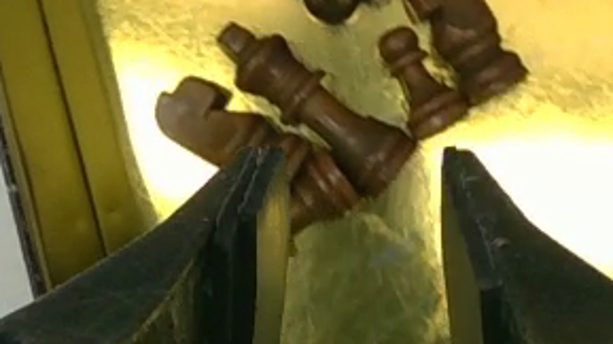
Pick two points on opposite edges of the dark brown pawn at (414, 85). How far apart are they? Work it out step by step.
Physical span ≈ 2.7 cm
Edge pixels: (380, 40), (447, 128)
Apparent span = √((447 - 380)² + (128 - 40)²) = 111 px
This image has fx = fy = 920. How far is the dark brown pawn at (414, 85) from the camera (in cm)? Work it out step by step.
Distance from the camera = focal length · physical span / apparent span = 920 · 2.7 / 111 = 22.4 cm
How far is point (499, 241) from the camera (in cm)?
10.0
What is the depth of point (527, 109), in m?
0.24
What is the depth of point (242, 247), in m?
0.10
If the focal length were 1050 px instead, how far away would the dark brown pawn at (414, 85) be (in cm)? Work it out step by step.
Distance from the camera = focal length · physical span / apparent span = 1050 · 2.7 / 111 = 25.5 cm
